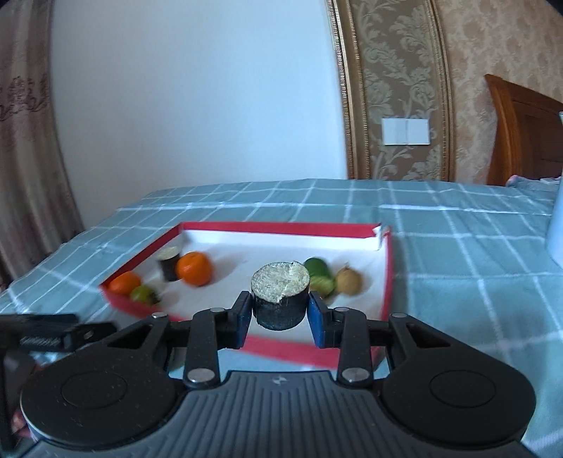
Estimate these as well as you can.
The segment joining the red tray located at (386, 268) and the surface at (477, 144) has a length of 93.9 centimetres.
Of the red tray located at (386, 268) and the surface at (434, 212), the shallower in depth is the red tray located at (386, 268).
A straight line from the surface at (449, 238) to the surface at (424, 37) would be 75.6 centimetres long.
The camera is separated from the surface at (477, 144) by 77.5 centimetres.
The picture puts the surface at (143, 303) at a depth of 24.7 centimetres.
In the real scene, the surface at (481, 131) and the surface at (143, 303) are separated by 116.9 centimetres, point to point.
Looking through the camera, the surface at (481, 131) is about 75.1 centimetres away.
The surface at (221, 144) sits 88.2 centimetres from the camera.
